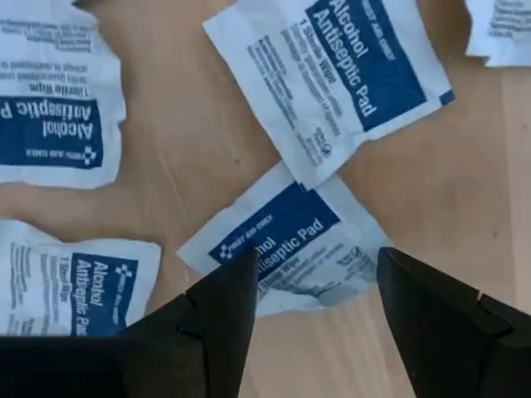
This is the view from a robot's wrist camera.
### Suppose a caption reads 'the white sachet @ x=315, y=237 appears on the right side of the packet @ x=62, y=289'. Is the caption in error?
No.

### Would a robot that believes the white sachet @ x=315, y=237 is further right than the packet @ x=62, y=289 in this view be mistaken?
No.

